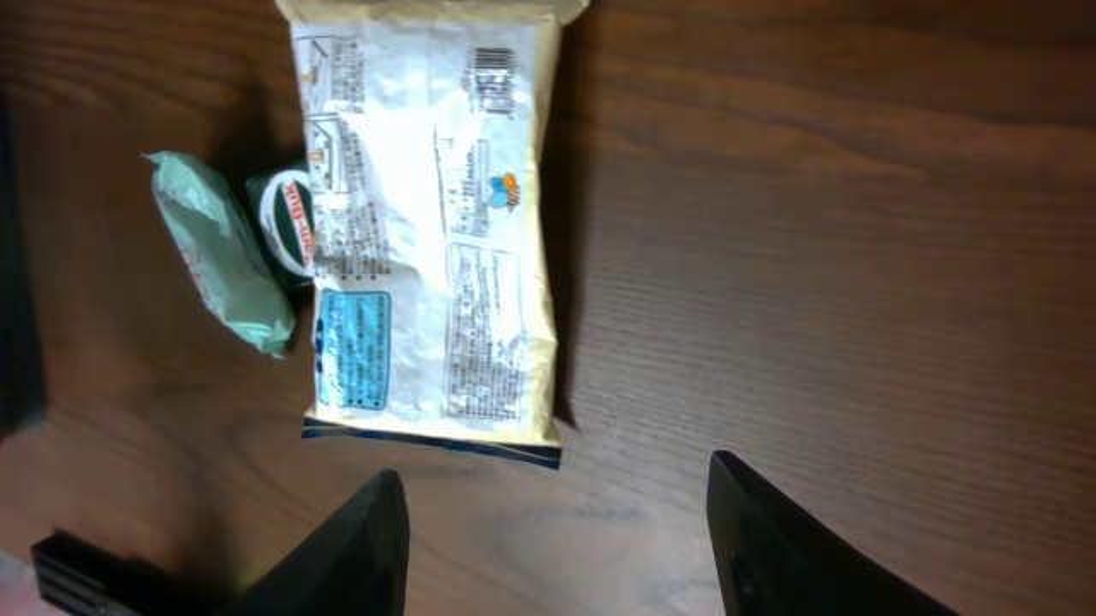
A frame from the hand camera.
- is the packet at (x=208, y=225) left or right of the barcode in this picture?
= left
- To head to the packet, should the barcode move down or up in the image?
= down
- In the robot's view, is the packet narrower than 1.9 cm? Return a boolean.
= False
